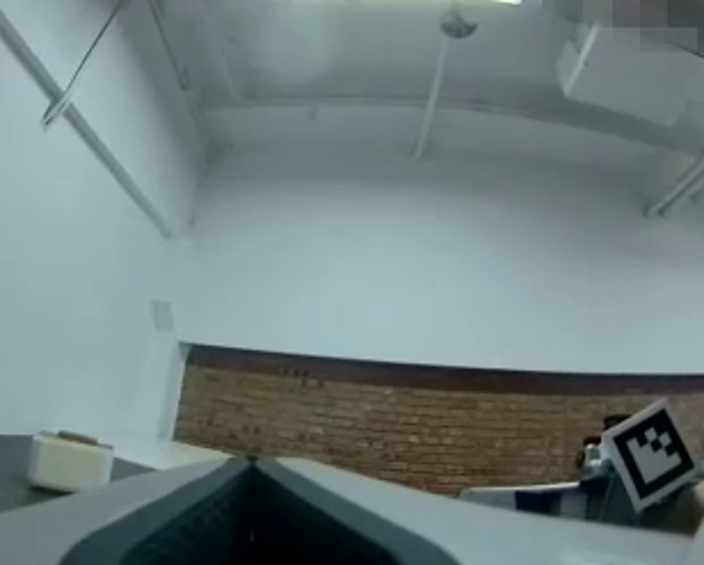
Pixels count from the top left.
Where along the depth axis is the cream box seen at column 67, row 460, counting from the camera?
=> 0.54 metres
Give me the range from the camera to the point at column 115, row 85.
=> 1.23 metres
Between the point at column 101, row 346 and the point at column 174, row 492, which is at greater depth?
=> the point at column 101, row 346
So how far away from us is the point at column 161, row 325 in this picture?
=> 1.82 metres
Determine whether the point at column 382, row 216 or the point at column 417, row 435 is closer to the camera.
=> the point at column 417, row 435
